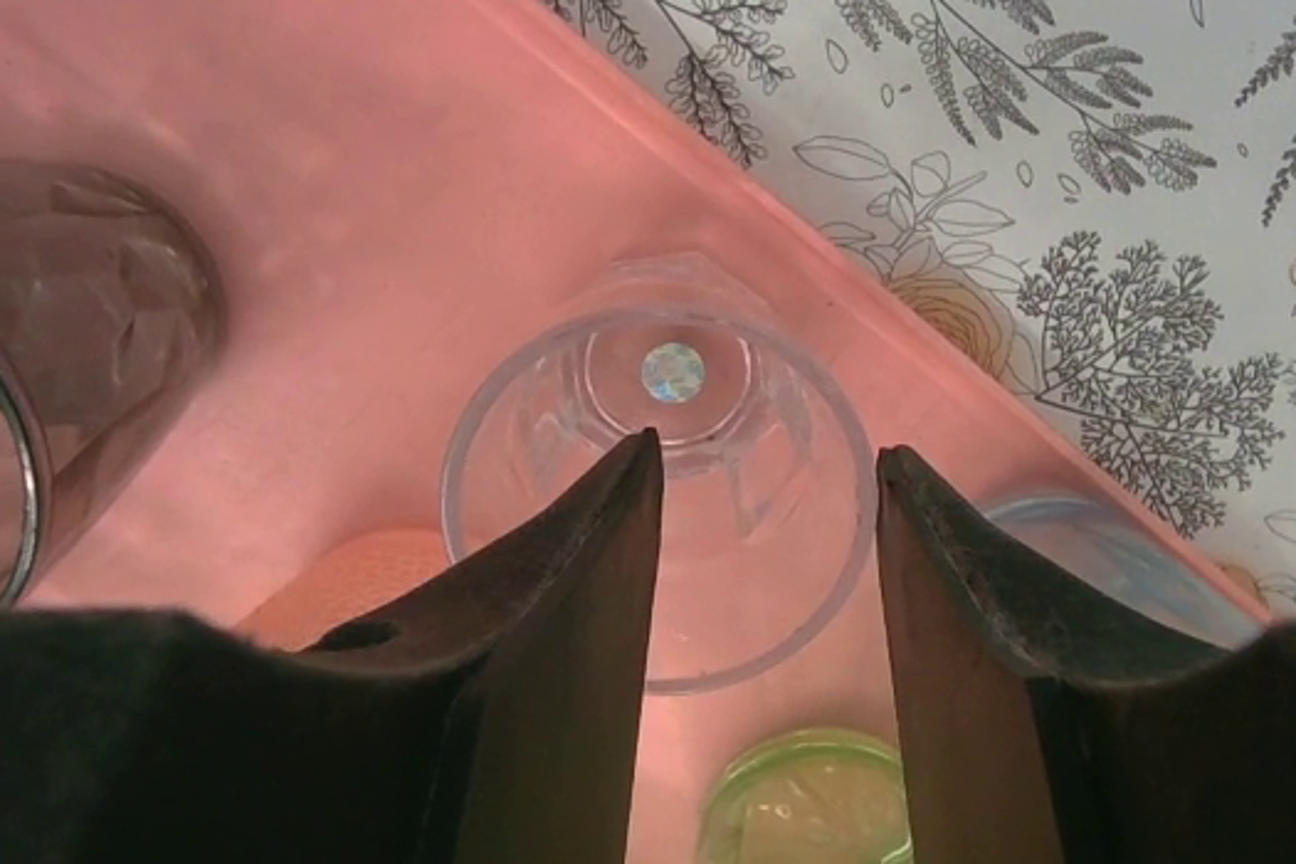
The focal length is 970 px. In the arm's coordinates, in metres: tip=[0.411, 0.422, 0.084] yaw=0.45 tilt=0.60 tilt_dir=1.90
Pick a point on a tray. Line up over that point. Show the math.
Tray: at (282, 119)
Where the gripper would land: (748, 351)
Error right in the image ≈ -0.090 m
Error up in the image ≈ 0.048 m
Image right, in the arm's axes = (cos(yaw), sin(yaw)) = (cos(0.45), sin(0.45)) = (0.900, 0.435)
Image up, in the arm's axes = (-sin(yaw), cos(yaw)) = (-0.435, 0.900)
Move = error right × image right + error up × image up = -0.090 × (0.900, 0.435) + 0.048 × (-0.435, 0.900) = (-0.102, 0.004) m
New position = tip + move = (0.411, 0.422) + (-0.102, 0.004) = (0.309, 0.426) m
Distance to move = √((-0.102)² + 0.004²) = 0.102 m
Already lined up (within 0.02 m)? 0.102 ≥ 0.02, so no
